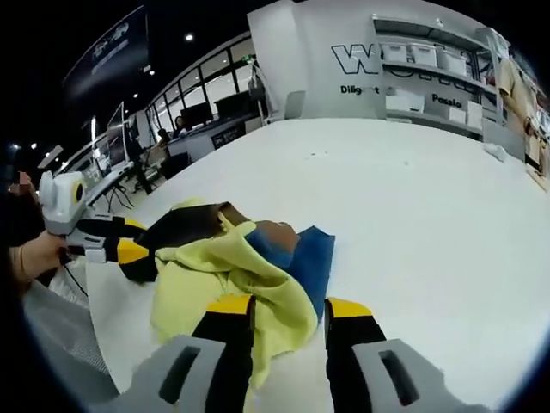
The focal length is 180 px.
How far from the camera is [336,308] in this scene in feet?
0.274

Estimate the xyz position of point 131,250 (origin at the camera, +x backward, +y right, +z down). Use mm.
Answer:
(-159, -179, 46)

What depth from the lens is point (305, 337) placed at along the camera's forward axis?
12.6 centimetres

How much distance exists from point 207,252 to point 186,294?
0.051 metres

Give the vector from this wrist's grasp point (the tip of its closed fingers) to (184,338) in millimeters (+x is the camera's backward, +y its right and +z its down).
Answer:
(75, -51, -3)

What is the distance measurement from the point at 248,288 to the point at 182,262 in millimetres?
87

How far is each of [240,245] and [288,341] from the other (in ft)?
0.310

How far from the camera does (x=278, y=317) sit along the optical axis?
13.6 centimetres

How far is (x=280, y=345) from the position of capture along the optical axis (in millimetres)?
124

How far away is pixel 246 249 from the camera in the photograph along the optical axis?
0.486 feet

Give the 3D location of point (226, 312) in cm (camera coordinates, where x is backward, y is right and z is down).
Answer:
(-7.8, -2.7, 5.1)

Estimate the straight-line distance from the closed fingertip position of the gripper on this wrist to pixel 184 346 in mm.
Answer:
93

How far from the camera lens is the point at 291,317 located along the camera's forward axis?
13.0 centimetres

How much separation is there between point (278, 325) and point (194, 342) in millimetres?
99

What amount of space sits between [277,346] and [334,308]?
0.080 metres

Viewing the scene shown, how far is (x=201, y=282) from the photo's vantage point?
0.538 feet

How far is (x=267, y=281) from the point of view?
0.482 feet

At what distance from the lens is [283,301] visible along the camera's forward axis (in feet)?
0.433

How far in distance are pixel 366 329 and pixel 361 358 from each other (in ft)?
0.068

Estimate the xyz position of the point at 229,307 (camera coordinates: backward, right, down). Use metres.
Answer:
(-0.083, -0.026, 0.050)
